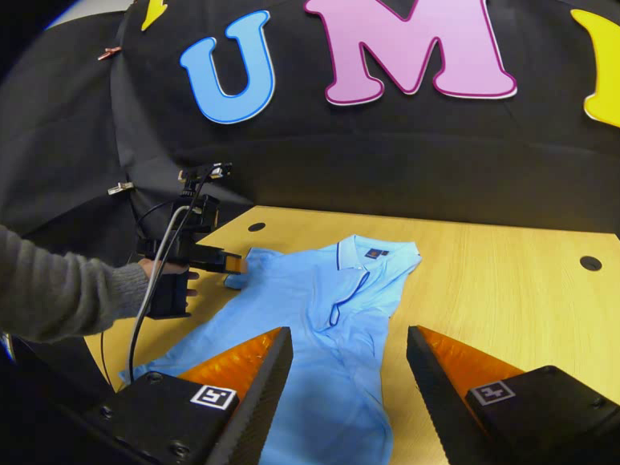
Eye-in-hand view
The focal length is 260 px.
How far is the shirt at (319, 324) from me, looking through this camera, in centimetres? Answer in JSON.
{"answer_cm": 36.6}
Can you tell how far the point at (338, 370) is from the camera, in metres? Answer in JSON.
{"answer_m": 0.279}
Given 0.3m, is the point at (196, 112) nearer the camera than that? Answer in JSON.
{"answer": false}
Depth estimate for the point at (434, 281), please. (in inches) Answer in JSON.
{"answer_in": 15.4}
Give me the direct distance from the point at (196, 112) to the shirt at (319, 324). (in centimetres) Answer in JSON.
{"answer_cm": 65.9}
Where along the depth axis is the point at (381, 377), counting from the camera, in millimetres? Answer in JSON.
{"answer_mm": 257}
